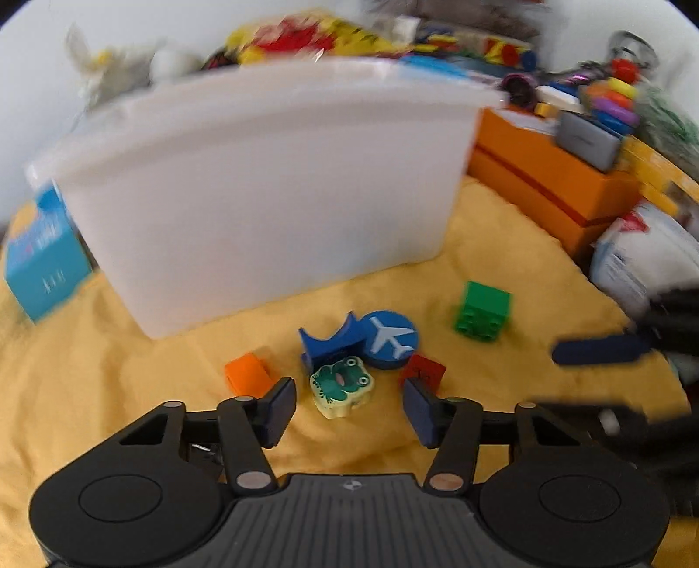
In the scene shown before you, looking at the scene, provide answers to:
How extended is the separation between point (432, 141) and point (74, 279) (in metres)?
0.29

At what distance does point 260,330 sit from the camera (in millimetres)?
193

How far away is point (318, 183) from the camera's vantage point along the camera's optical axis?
0.16 m

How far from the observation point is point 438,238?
233mm

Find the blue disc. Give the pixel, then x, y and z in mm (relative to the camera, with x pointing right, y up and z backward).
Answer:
(390, 340), at (24, -16, -185)

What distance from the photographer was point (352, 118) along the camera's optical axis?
134mm

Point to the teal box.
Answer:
(44, 258)

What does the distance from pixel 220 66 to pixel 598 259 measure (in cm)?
57.8

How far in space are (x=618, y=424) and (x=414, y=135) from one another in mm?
166

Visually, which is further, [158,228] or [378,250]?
[378,250]

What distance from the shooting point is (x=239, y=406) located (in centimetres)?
9.3

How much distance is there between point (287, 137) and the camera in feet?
0.42

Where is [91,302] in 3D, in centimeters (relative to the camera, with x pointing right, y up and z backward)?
(-19.7, 0.7, -19.3)

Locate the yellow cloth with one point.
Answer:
(130, 414)

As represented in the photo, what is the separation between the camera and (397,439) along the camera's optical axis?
0.491ft

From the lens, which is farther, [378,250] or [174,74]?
[174,74]

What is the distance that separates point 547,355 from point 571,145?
200 mm

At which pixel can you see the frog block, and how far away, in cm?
(342, 385), 15.9 cm

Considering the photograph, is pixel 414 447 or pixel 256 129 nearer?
pixel 256 129

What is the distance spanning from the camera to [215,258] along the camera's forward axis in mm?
163

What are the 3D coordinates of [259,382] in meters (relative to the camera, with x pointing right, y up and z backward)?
(-0.046, -0.036, -0.158)
